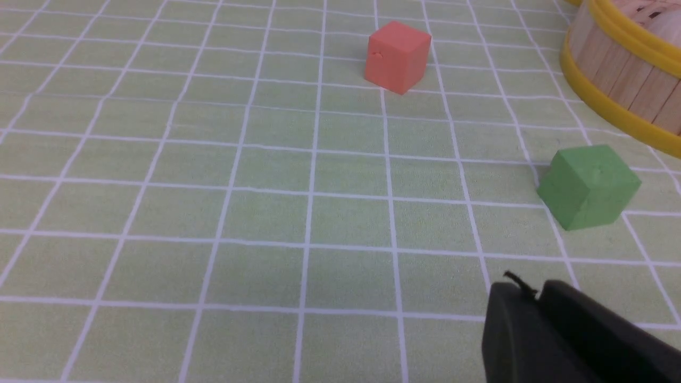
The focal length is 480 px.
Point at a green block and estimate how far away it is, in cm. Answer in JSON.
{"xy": [589, 185], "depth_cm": 26.1}
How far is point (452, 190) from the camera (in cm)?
29.9
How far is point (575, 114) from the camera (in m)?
0.367
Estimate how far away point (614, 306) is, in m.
0.247
